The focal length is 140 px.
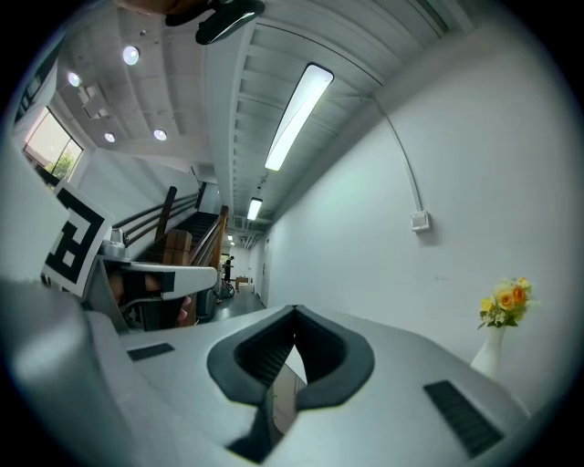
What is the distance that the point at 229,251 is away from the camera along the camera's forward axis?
4884 millimetres

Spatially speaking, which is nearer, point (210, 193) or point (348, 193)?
point (348, 193)

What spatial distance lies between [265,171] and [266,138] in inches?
26.57

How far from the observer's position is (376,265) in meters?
0.770

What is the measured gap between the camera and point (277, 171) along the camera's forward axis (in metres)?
2.176

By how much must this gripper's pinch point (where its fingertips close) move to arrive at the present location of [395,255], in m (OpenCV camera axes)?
(0.573, 0.050, 0.555)

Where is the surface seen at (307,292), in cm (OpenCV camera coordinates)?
(16.4, 62.3, 149.7)

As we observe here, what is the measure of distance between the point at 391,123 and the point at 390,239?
0.854 meters

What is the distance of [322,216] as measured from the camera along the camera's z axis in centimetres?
146.5

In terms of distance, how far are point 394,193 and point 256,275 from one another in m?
4.704

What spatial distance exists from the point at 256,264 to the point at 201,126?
4.501 metres

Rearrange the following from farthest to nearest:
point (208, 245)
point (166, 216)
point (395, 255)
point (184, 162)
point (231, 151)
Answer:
point (184, 162) > point (166, 216) > point (208, 245) > point (231, 151) > point (395, 255)

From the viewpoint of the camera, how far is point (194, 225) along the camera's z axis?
3768 mm

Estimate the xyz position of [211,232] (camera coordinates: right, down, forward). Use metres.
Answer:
(-1.295, -0.082, 1.989)

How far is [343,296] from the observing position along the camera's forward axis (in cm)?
97.9

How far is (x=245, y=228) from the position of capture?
4297 millimetres

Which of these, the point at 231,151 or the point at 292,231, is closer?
the point at 231,151

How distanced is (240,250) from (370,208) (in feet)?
16.166

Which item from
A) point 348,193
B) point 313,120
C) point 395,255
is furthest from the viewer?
point 313,120

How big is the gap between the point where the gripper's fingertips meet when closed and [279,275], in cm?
252.9

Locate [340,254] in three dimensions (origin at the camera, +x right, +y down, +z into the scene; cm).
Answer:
(39.2, 13.8, 110.4)

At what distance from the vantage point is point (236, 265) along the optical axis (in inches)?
191.96

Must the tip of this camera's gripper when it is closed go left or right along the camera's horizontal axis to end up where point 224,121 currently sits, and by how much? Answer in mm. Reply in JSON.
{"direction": "left", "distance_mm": 691}

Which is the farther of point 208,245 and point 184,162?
point 184,162

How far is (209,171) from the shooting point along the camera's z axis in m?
4.486

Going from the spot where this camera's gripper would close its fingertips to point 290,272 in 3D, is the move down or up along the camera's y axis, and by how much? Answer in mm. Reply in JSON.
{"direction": "down", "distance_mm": 480}

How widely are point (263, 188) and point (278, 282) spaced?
74.48 inches
